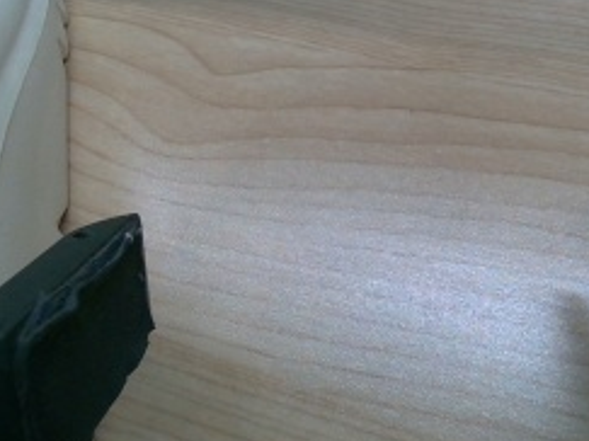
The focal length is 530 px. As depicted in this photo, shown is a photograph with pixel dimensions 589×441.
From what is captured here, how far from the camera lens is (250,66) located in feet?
0.502

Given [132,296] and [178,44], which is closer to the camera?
[132,296]

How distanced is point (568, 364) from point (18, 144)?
0.132m

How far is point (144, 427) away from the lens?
0.381 feet

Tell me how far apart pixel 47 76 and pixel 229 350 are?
94 millimetres

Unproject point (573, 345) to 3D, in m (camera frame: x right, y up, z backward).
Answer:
(0.058, -0.026, -0.105)

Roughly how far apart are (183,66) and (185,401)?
9.5cm

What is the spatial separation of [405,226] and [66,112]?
0.104 meters

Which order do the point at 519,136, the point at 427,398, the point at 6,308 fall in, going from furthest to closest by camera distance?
1. the point at 519,136
2. the point at 427,398
3. the point at 6,308

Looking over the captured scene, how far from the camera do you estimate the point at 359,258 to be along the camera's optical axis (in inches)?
4.82

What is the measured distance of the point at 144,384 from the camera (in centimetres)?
12.0

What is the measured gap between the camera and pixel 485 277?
115 millimetres

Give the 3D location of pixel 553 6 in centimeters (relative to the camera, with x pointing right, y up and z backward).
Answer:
(7.4, 6.1, -14.2)

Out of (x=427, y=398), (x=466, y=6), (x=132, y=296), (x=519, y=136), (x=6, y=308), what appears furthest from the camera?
(x=466, y=6)

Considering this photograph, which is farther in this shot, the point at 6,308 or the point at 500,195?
the point at 500,195

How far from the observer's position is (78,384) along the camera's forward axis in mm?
71

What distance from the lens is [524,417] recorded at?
10.2 centimetres

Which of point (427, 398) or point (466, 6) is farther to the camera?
point (466, 6)

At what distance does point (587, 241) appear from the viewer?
0.372ft

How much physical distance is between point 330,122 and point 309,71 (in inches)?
0.75

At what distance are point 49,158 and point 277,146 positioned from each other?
59mm

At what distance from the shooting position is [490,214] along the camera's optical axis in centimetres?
12.1

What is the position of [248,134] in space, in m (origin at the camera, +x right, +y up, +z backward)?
(-0.012, 0.023, -0.143)
